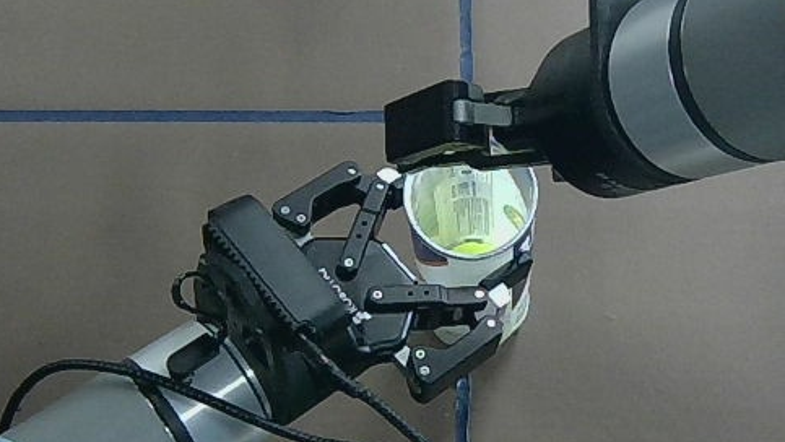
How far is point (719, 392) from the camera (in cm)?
82.0
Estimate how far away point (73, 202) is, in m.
0.86
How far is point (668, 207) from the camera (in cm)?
87.2
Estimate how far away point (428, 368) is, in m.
0.61
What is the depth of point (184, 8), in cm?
93.0
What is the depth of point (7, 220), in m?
0.86
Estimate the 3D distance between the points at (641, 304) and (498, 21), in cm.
26.5
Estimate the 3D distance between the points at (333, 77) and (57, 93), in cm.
21.8
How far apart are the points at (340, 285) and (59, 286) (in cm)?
32.5
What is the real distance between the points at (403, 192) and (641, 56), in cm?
26.3
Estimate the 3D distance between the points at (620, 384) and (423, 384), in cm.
24.7
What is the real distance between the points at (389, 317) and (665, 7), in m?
0.27
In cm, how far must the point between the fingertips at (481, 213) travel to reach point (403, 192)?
5.5
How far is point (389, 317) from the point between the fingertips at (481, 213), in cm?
9.7
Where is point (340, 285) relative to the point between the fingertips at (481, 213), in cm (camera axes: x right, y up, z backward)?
-7.8, -4.1, 5.3
